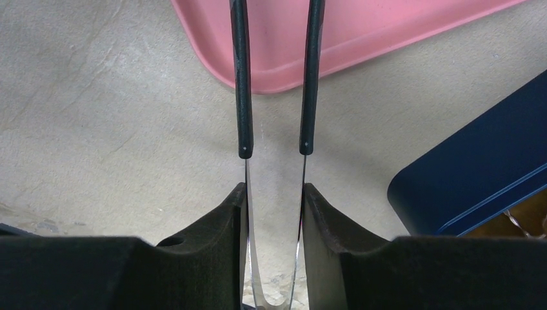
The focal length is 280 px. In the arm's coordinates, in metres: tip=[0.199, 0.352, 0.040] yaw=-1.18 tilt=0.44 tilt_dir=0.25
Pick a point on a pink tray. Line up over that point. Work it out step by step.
Pink tray: pixel (369, 26)
Spot straight below the gripper: (273, 162)
Error right in the image ~ 0.049 m
Error up in the image ~ 0.077 m
Image right, in the arm's axes = (cos(yaw), sin(yaw)) = (cos(-1.18), sin(-1.18)) = (0.381, -0.925)
Image up, in the arm's axes = (-sin(yaw), cos(yaw)) = (0.925, 0.381)
Move = error right * image right + error up * image up = 0.049 * (0.381, -0.925) + 0.077 * (0.925, 0.381) = (0.090, -0.016) m
Goal = tip + move = (0.199, 0.352) + (0.090, -0.016) = (0.289, 0.336) m
Length of the move = sqrt(0.090**2 + (-0.016)**2) = 0.091 m
Lined up before the move (within 0.02 m)? 0.091 >= 0.02, so no
